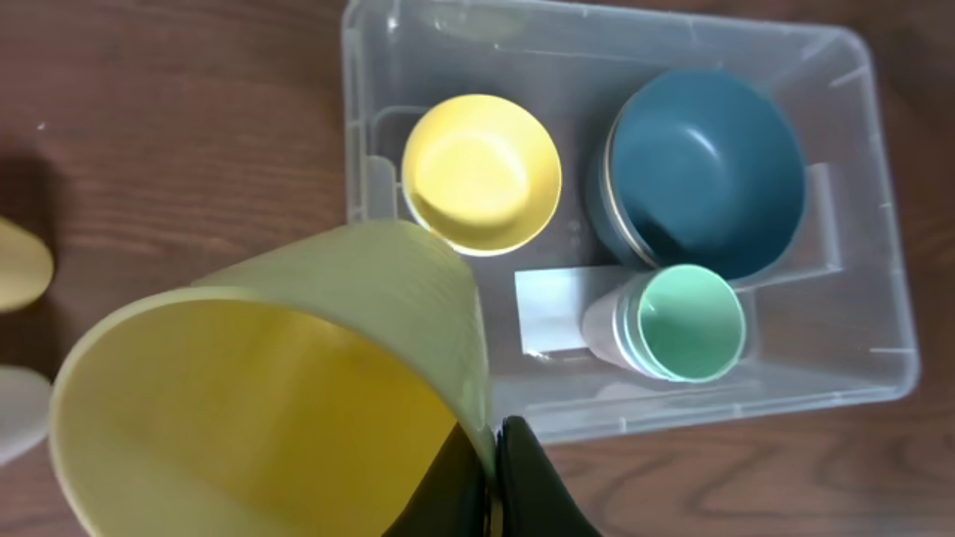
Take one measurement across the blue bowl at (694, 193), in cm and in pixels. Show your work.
Physical span ~ 16.7 cm
Edge pixels: (595, 160), (804, 184)
Apparent span = sqrt((804 - 595)**2 + (184 - 160)**2) = 210 px
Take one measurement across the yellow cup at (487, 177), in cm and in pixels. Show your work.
Physical span ~ 11.9 cm
Edge pixels: (416, 127), (548, 220)
Apparent span = sqrt((548 - 416)**2 + (220 - 127)**2) = 161 px
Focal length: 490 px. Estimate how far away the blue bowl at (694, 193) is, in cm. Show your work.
Distance = focal length * physical span / apparent span = 490 * 16.7 / 210 = 39.0 cm
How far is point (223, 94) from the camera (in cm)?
39.0
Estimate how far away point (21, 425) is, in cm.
29.5
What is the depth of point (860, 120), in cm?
35.9
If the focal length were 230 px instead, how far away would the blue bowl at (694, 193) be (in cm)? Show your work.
Distance = focal length * physical span / apparent span = 230 * 16.7 / 210 = 18.3 cm
